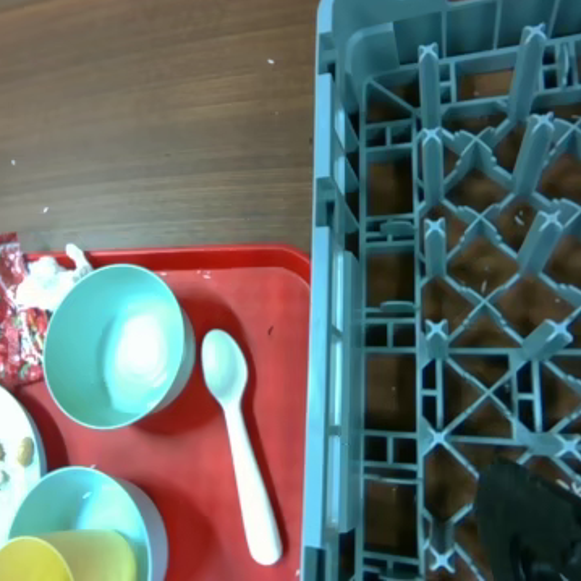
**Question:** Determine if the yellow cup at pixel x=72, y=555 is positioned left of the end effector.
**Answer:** Yes

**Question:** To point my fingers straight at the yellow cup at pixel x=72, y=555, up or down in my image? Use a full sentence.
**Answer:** From the wrist cam's viewpoint, getting the tool on the yellow cup at pixel x=72, y=555 means going down.

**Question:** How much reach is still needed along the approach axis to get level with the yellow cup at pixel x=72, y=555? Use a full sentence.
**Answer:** For the fingertips to be even with the yellow cup at pixel x=72, y=555, the arm must advance 0.143 m.

